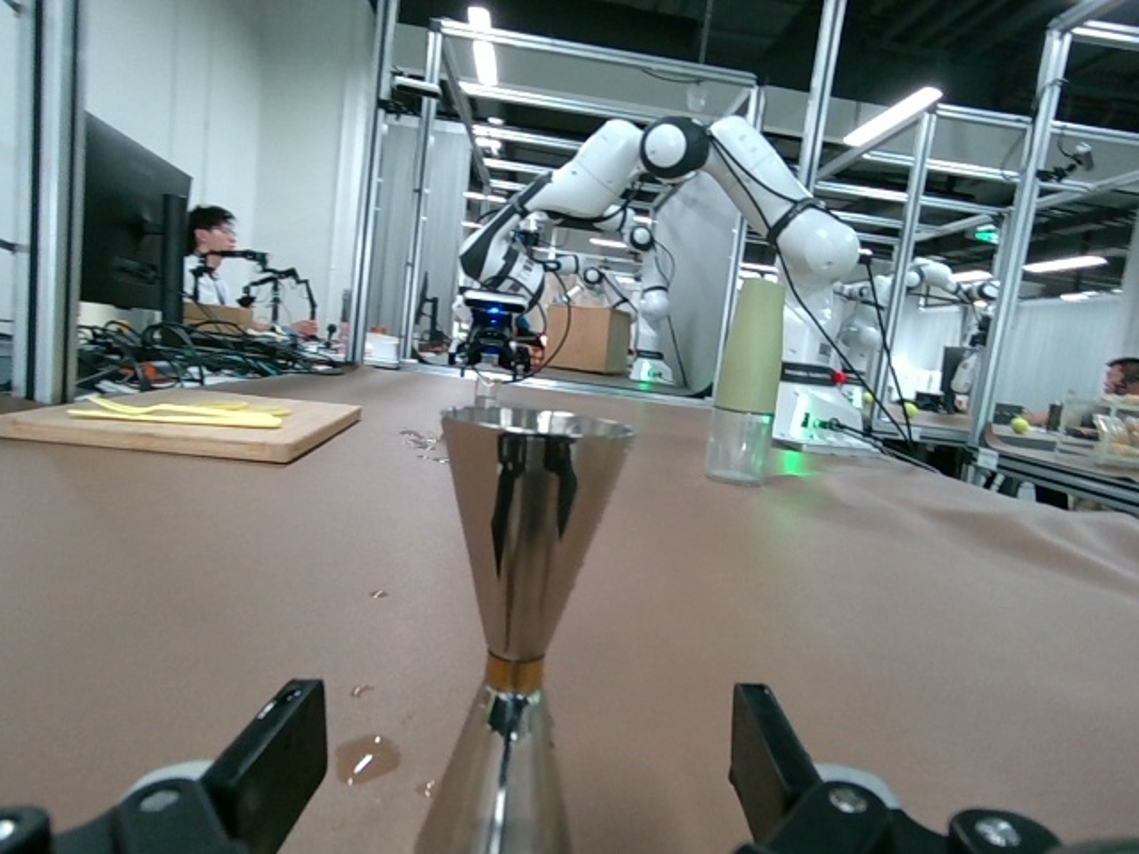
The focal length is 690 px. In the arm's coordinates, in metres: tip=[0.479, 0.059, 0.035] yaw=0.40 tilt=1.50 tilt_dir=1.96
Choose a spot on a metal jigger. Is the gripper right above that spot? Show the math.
Metal jigger: at (536, 472)
Where the gripper would land: (531, 695)
Gap right in the picture: about -0.004 m
Gap up in the picture: about -0.001 m
Picture right, in the arm's axes = (cos(yaw), sin(yaw)) = (cos(0.40), sin(0.40)) = (0.921, 0.389)
Picture up, in the arm's axes = (-sin(yaw), cos(yaw)) = (-0.389, 0.921)
Move = gap right * picture right + gap up * picture up = -0.004 * (0.921, 0.389) + (-0.001) * (-0.389, 0.921) = (-0.003, -0.002) m
Target = tip + move = (0.479, 0.059) + (-0.003, -0.002) = (0.476, 0.057) m
Length of the move = sqrt((-0.003)^2 + (-0.002)^2) = 0.004 m
Lined up (within 0.02 m)? 0.004 < 0.02, so yes
